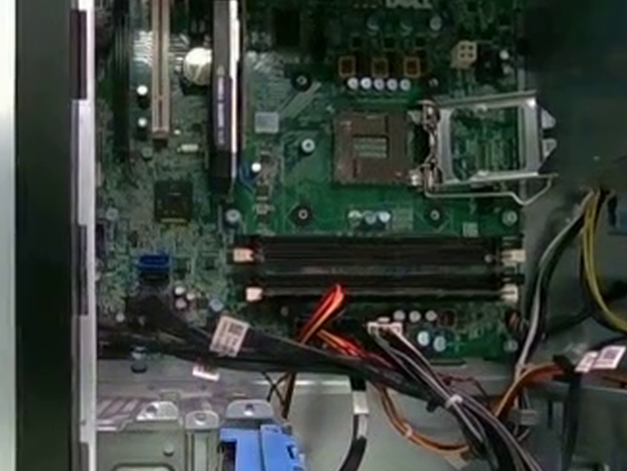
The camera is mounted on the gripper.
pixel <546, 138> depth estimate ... 17.1 in
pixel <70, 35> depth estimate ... 10.4 in
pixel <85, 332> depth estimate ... 10.2 in
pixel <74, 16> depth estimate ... 10.6 in
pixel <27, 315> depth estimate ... 9.8 in
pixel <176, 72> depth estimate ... 16.7 in
